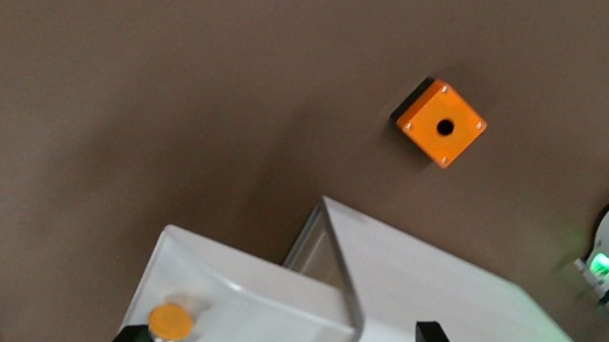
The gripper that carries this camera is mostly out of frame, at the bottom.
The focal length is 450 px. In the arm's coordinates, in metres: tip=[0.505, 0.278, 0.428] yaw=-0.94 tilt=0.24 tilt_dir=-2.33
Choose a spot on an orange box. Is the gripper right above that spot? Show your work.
Orange box: pixel (439, 121)
Where the gripper would land: (286, 95)
Gap right in the image: about 0.188 m
Gap up in the image: about -0.026 m
Image right, in the arm's axes = (cos(yaw), sin(yaw)) = (cos(-0.94), sin(-0.94)) = (0.590, -0.808)
Image up, in the arm's axes = (-sin(yaw), cos(yaw)) = (0.808, 0.590)
Move = gap right * image right + gap up * image up = 0.188 * (0.590, -0.808) + (-0.026) * (0.808, 0.590) = (0.090, -0.167) m
Target = tip + move = (0.505, 0.278) + (0.090, -0.167) = (0.595, 0.111) m
Length of the move = sqrt(0.090^2 + (-0.167)^2) = 0.190 m
Lined up (within 0.02 m)? 0.190 >= 0.02, so no
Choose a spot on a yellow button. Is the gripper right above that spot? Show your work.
Yellow button: pixel (169, 322)
Where the gripper would land: (286, 95)
Gap right in the image: about -0.091 m
Gap up in the image: about -0.116 m
Image right, in the arm's axes = (cos(yaw), sin(yaw)) = (cos(-0.94), sin(-0.94)) = (0.590, -0.808)
Image up, in the arm's axes = (-sin(yaw), cos(yaw)) = (0.808, 0.590)
Move = gap right * image right + gap up * image up = -0.091 * (0.590, -0.808) + (-0.116) * (0.808, 0.590) = (-0.147, 0.005) m
Target = tip + move = (0.505, 0.278) + (-0.147, 0.005) = (0.358, 0.283) m
Length of the move = sqrt((-0.147)^2 + 0.005^2) = 0.147 m
Lined up (within 0.02 m)? 0.147 >= 0.02, so no
